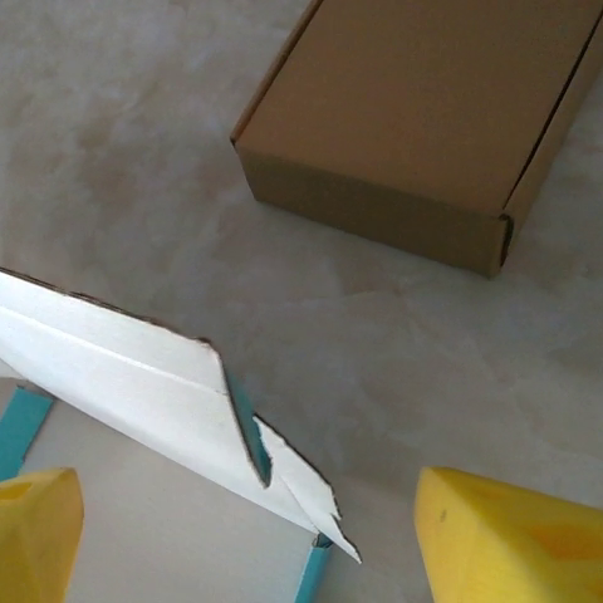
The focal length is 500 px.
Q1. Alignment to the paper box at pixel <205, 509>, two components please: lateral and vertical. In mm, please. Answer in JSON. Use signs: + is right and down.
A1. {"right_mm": -22, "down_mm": 136}

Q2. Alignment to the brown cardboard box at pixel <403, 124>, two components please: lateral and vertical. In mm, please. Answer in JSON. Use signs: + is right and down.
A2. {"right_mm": 76, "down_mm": -48}

